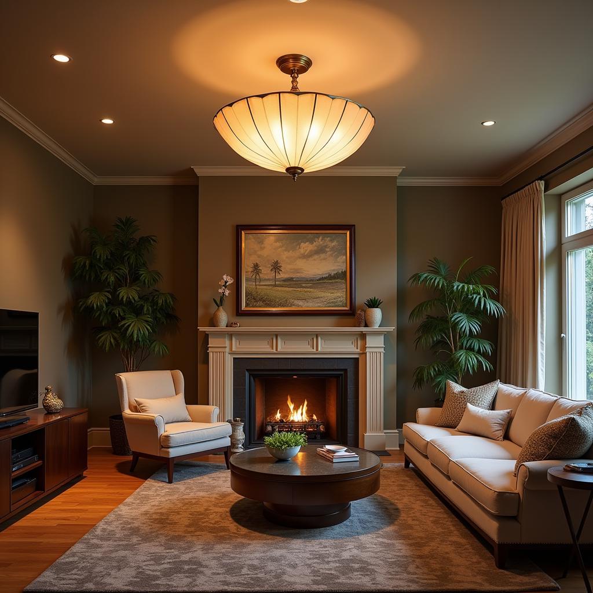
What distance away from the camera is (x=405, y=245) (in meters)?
6.39

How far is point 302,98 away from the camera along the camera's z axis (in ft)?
9.96

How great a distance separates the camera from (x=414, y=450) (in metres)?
4.79

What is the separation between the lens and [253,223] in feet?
19.8

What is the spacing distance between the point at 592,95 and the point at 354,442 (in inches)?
150

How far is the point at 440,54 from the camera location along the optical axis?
3512 millimetres

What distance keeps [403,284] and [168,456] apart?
3201mm

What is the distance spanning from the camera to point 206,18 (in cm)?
310

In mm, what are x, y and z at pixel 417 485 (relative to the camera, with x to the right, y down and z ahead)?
(980, 1527, 4523)

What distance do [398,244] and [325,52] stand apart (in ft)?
10.5

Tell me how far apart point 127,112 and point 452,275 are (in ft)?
12.7

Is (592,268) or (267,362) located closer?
(592,268)

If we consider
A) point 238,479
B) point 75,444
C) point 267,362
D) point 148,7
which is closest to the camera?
point 148,7

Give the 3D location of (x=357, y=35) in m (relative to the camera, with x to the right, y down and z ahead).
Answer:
(0.35, -1.53, 3.28)

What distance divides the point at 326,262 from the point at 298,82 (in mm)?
2371

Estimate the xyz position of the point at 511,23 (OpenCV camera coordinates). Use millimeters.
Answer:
(1202, -1529, 3137)

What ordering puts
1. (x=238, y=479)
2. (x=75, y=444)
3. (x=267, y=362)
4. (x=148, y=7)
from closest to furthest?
(x=148, y=7) < (x=238, y=479) < (x=75, y=444) < (x=267, y=362)

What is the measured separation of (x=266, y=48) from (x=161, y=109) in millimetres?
1303

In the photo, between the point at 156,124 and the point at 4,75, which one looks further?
the point at 156,124

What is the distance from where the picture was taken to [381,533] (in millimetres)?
3422

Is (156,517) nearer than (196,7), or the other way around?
(196,7)

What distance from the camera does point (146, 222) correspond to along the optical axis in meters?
6.37

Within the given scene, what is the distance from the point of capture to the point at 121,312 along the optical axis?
5715 millimetres
